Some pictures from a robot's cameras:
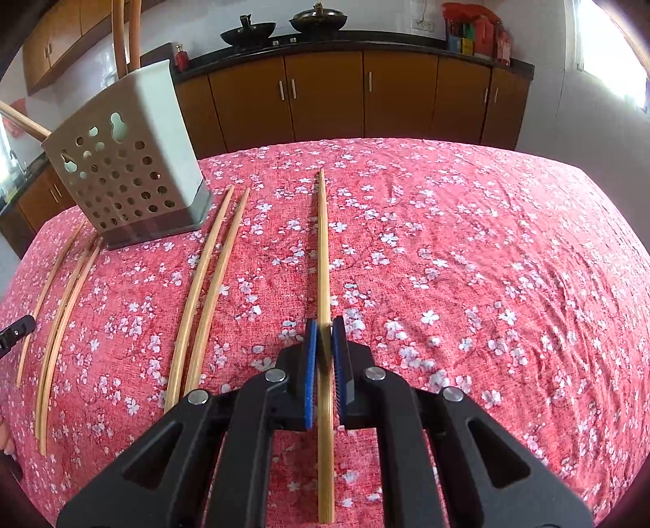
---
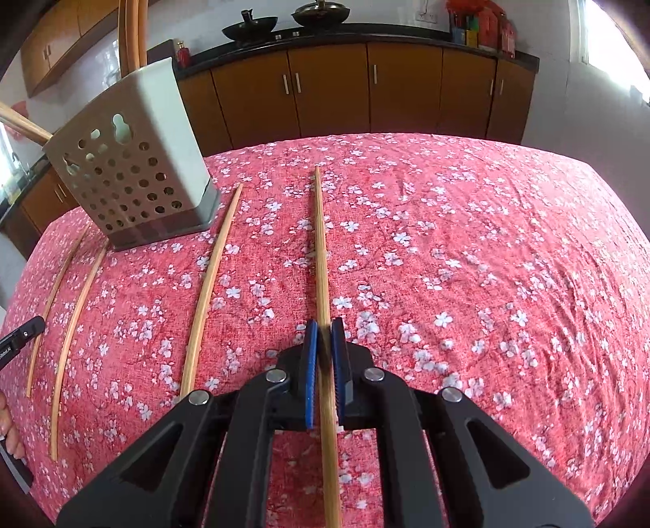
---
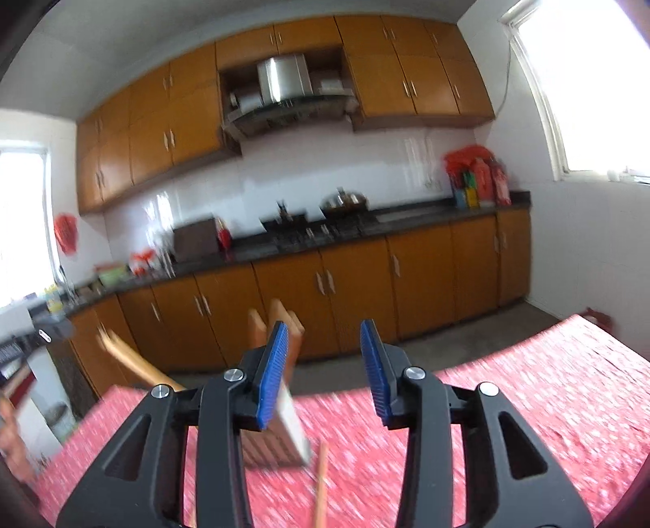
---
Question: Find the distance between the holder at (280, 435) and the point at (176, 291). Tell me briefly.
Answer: Somewhere around 143.9 cm.

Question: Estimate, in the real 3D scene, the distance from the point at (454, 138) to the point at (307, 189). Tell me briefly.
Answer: Best guess: 136.4 cm.

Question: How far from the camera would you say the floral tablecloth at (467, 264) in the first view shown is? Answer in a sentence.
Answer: Its depth is about 15.4 cm.

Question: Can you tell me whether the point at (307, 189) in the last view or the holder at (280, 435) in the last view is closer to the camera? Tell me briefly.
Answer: Going with the holder at (280, 435) in the last view.

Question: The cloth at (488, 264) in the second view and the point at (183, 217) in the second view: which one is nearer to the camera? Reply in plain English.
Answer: The cloth at (488, 264) in the second view, by the look of it.

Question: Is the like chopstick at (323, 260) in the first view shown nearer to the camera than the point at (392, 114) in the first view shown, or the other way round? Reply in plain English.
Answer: Looks like the like chopstick at (323, 260) in the first view shown.

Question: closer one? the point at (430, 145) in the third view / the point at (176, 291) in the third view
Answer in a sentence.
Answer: The point at (176, 291) in the third view is in front.

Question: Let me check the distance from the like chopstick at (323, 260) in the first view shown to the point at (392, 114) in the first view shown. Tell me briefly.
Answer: Around 132.9 cm.

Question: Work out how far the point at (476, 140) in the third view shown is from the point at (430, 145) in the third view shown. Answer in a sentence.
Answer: They're about 49.8 cm apart.

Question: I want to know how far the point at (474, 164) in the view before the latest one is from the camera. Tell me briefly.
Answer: Approximately 23.2 cm.

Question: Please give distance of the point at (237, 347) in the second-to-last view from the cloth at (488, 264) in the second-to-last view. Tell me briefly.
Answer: Close to 17.0 cm.

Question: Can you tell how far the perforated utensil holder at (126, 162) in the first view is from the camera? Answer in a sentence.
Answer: It's 13.4 cm away.

